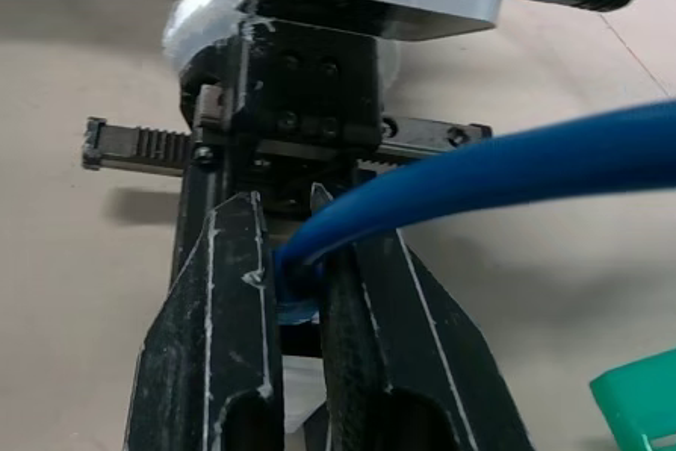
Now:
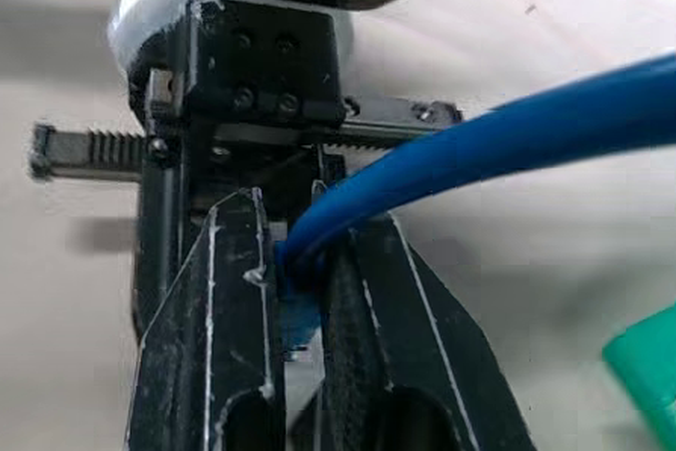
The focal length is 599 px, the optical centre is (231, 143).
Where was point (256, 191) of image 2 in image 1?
on the gripper
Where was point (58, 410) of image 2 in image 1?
[107, 364]
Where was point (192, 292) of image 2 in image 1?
on the gripper
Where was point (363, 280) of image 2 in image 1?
on the gripper
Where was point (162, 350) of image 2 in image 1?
on the gripper
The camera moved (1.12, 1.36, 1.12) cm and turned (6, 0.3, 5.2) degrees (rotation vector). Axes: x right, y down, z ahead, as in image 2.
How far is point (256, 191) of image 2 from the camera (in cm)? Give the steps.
In image 1: it moves with the camera, so can't triangulate
Depth ~ 8.5 cm
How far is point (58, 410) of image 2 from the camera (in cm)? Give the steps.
In image 1: (107, 364)
Lens distortion: small
Without the rotation = (107, 364) rotated by (-6, -0.3, -5.2) degrees = (122, 450)
Shift in x = 122 - 58 = 64 px
Pixels from centre = 122 - 231 = -109 px
Depth = (focal length * move right - pixels from centre * move ahead) / shift = (599 * 1.12 - (-109) * 1.12) / 64 = (670.88 - (-122.08)) / 64 = 792.96 / 64 = 12.4 cm
